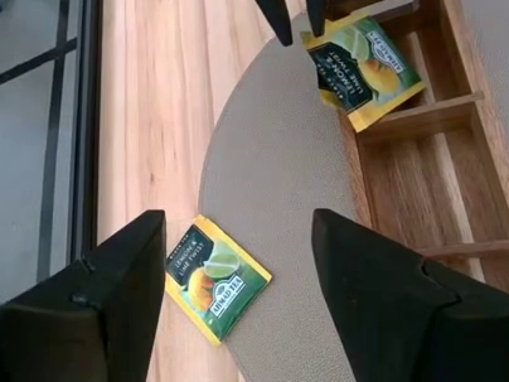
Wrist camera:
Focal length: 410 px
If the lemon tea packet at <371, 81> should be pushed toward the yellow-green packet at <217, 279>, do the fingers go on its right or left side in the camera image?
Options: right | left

right

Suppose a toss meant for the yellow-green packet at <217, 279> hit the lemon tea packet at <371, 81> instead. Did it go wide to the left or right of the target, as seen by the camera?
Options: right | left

right

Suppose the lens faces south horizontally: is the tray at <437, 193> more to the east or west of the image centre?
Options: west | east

west

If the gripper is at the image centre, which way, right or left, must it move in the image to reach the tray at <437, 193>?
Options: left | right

right

